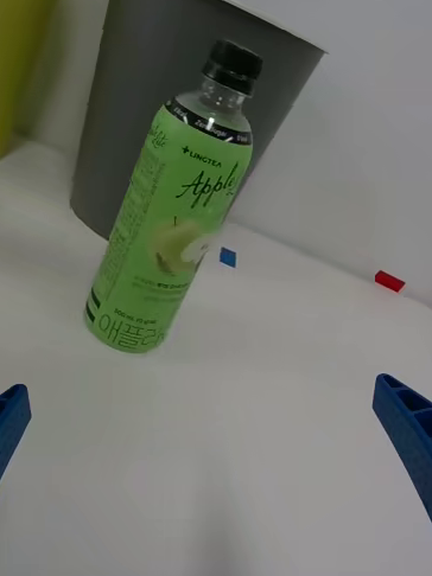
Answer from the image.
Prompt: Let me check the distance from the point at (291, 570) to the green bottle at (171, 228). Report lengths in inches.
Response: 7.6 inches.

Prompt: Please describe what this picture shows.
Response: The picture shows a green bottle with a black cap on a white surface in front of a grey container, with small blue and red pieces nearby and two blue gripper fingers at the edges.

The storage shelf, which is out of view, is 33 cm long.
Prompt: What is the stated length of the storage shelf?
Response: 33 cm.

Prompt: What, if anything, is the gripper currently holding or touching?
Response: The gripper is not holding or touching anything.

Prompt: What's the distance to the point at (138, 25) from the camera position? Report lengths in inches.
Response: 13.5 inches.

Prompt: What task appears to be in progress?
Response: Possibly reaching to grasp a bottle.

